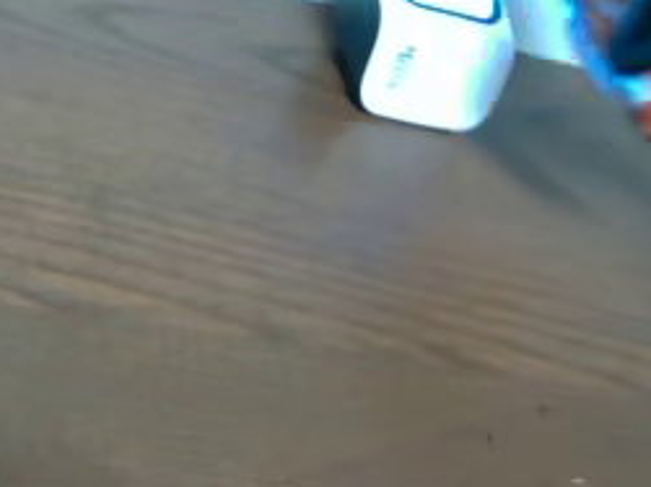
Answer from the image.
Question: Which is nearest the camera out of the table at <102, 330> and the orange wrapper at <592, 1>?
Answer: table

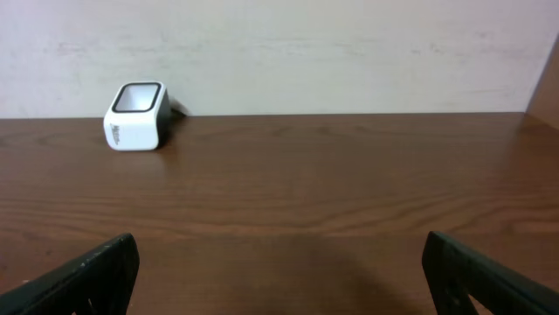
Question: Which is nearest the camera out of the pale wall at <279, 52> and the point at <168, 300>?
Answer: point at <168, 300>

